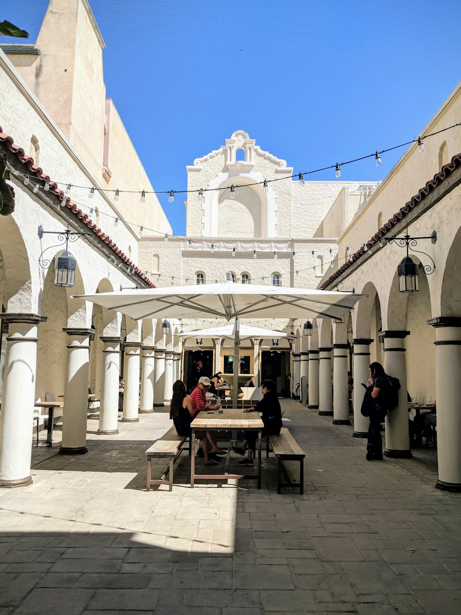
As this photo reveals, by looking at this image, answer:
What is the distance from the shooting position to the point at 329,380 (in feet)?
61.6

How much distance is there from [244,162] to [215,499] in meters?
29.3

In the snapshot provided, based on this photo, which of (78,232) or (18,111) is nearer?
(78,232)

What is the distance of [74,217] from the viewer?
9.45 metres

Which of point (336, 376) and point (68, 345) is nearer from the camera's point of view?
point (68, 345)

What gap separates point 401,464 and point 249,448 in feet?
9.90

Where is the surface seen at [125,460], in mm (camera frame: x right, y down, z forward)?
(-2080, 3020, 9775)

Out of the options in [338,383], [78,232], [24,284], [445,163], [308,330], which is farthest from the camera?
[308,330]

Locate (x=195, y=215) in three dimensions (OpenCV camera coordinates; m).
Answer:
(-2.39, -6.20, 33.39)

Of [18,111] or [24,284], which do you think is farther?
[18,111]

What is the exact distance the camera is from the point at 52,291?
14.4m

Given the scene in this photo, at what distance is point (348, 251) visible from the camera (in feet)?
66.0

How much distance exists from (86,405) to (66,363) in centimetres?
99

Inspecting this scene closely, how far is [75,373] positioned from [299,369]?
19.3 meters

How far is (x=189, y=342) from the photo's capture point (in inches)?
1206

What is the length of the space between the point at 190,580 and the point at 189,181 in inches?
1233

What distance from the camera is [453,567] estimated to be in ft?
15.6

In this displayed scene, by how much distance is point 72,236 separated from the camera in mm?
9268

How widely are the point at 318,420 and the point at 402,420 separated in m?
7.63

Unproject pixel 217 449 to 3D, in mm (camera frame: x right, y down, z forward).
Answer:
(-246, 2706, 9425)

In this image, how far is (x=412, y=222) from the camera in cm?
884

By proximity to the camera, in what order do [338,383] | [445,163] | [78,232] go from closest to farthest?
1. [78,232]
2. [445,163]
3. [338,383]

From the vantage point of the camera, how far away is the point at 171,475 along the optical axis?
24.3 feet
